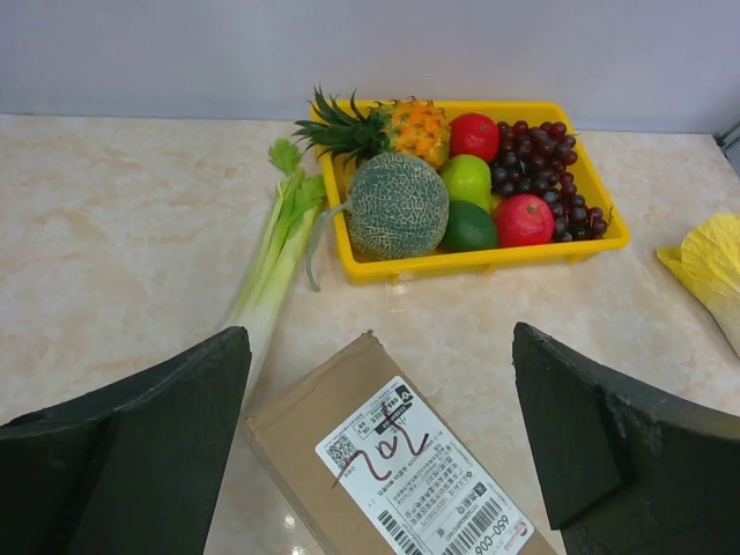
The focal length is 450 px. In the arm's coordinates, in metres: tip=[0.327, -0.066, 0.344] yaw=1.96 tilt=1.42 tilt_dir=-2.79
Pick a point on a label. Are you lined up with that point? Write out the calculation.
Label: at (430, 500)
Where the gripper would land, going straight down: (328, 439)
Error right in the image ≈ 0.066 m
Error up in the image ≈ -0.034 m
Image right, in the arm's axes = (cos(yaw), sin(yaw)) = (cos(1.96), sin(1.96)) = (-0.379, 0.925)
Image up, in the arm's axes = (-sin(yaw), cos(yaw)) = (-0.925, -0.379)
Move = error right * image right + error up * image up = 0.066 * (-0.379, 0.925) + (-0.034) * (-0.925, -0.379) = (0.006, 0.074) m
Goal = tip + move = (0.327, -0.066) + (0.006, 0.074) = (0.333, 0.008) m
Length of the move = sqrt(0.006^2 + 0.074^2) = 0.074 m
Lined up (within 0.02 m)? 0.074 >= 0.02, so no
